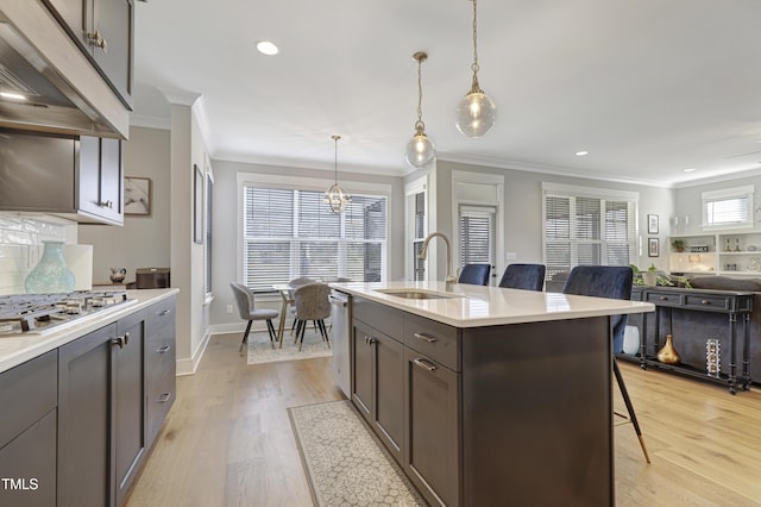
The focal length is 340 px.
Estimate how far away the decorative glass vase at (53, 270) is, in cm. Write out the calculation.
Edge pixels: (49, 240), (49, 293)
Actual span ≈ 28.5 cm
Apparent span = 293 − 240 = 53 px
Depth = focal length × actual span / apparent span = 340 × 28.5 / 53 = 182.8 cm
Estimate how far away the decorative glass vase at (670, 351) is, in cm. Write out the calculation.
Edge pixels: (668, 334), (668, 364)
Actual span ≈ 28.9 cm
Apparent span = 364 − 334 = 30 px
Depth = focal length × actual span / apparent span = 340 × 28.9 / 30 = 327.5 cm
